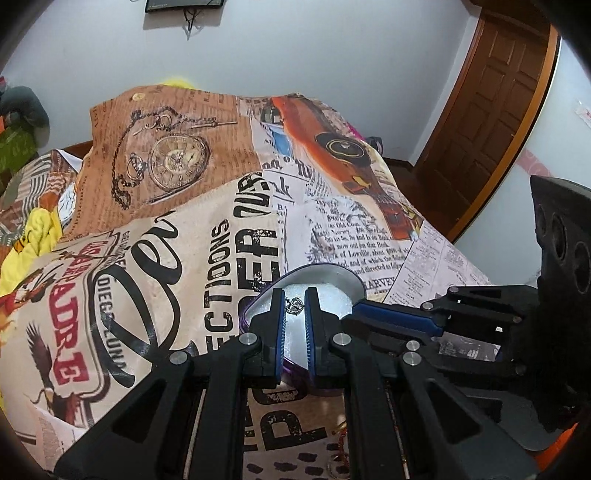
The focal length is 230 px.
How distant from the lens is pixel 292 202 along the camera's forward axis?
0.281 meters

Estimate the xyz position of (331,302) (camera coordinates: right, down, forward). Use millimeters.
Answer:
(28, 51, 174)

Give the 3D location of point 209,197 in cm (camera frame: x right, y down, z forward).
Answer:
(-11.1, -5.2, 27.4)

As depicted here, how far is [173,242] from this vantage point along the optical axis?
0.703 feet

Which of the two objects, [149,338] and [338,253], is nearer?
[149,338]

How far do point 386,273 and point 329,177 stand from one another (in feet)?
1.006

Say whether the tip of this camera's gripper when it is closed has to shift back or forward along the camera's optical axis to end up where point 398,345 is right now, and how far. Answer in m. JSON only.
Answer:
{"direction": "back", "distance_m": 0.034}

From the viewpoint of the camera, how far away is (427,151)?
5.818 feet

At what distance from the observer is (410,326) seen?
0.360 feet

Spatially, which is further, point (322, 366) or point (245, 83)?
point (245, 83)

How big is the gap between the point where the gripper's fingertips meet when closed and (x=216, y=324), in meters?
0.072

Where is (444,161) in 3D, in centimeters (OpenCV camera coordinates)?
(131.2, -67.6, 160.8)

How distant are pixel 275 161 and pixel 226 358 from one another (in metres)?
0.352

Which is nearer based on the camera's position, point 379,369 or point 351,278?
point 379,369

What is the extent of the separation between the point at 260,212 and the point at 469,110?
6.747ft

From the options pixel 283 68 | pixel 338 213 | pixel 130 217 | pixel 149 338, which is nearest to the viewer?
pixel 149 338

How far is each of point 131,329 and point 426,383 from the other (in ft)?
0.645

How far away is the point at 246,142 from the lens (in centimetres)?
41.0

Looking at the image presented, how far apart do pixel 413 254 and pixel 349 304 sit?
14.7cm

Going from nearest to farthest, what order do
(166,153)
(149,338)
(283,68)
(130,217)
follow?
1. (149,338)
2. (130,217)
3. (166,153)
4. (283,68)

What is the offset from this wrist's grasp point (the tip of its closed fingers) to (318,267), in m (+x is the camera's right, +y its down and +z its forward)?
(0.019, -0.011, 0.054)

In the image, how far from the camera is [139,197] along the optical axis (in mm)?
334

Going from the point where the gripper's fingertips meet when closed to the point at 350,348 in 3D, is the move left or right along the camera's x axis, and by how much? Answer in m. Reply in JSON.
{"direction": "right", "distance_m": 0.020}

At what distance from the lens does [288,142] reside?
0.509 meters

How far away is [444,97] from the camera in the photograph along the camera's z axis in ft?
4.660

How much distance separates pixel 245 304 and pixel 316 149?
1.582 ft

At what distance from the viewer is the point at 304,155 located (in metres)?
0.506
